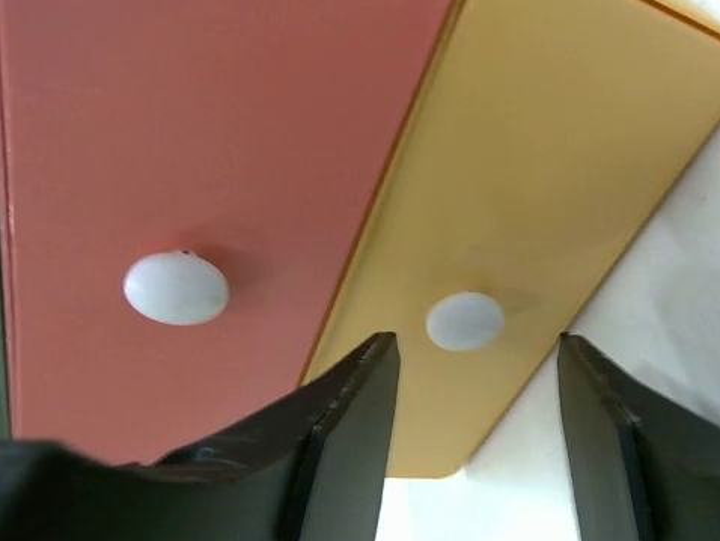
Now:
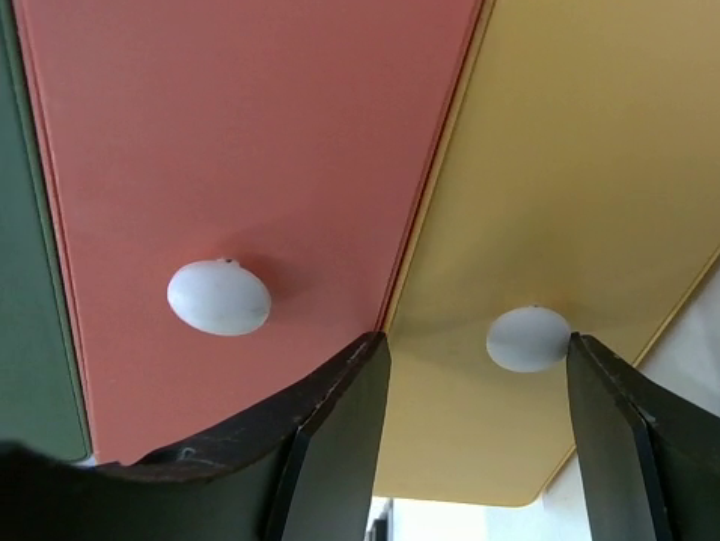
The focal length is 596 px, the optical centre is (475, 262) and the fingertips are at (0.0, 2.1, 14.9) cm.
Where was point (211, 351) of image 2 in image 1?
[165, 340]
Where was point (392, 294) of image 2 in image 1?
[341, 282]
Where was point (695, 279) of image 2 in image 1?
[607, 264]
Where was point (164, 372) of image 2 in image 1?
[111, 366]
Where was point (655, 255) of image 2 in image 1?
[577, 243]
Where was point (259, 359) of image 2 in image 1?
[211, 349]
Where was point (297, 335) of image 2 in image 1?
[253, 322]
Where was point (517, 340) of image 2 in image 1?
[454, 322]
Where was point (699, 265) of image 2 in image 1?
[611, 252]
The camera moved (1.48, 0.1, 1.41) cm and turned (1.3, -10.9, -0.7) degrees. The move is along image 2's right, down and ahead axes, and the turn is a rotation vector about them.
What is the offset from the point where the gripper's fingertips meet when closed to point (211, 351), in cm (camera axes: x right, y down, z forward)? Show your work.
In image 1: (165, 340)
Lens distortion: small
With the camera's turn undone = (165, 340) rotated by (-1.3, 10.9, 0.7) degrees = (296, 345)
Parallax in x = 296 - 211 = 85 px
Pixels from centre = 296 - 475 = -179 px
Depth = (focal length * move right - pixels from centre * move ahead) / parallax = (596 * 1.48 - (-179) * 1.41) / 85 = (882.08 - (-252.39)) / 85 = 1134.47 / 85 = 13.3 cm
Right of the camera = (x - centre x) * depth / focal length = (211 - 475) * 13.3 / 596 = -5.9 cm
Down from the camera = (y - centre y) * depth / focal length = (351 - 262) * 13.3 / 596 = 2.0 cm
From the fingertips = (right, down, depth) - fingertips = (-5.9, 2.0, 13.3) - (0.0, 2.1, 14.9) = (-5.9, -0.1, -1.6) cm
Would closing now pinch that exact spot? no
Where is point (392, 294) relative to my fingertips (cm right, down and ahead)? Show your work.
In image 1: (341, 282)
Lens distortion: small
With the camera's turn undone = (341, 282) rotated by (-1.3, 10.9, 0.7) degrees = (456, 294)
Parallax in x = 456 - 392 = 64 px
Pixels from centre = 456 - 475 = -19 px
Depth = (focal length * move right - pixels from centre * move ahead) / parallax = (596 * 1.48 - (-19) * 1.41) / 64 = (882.08 - (-26.79)) / 64 = 908.87 / 64 = 14.2 cm
Right of the camera = (x - centre x) * depth / focal length = (392 - 475) * 14.2 / 596 = -2.0 cm
Down from the camera = (y - centre y) * depth / focal length = (294 - 262) * 14.2 / 596 = 0.8 cm
From the fingertips = (right, down, depth) - fingertips = (-2.0, 0.8, 14.2) - (0.0, 2.1, 14.9) = (-2.0, -1.3, -0.7) cm
Would closing now pinch that exact spot? maybe
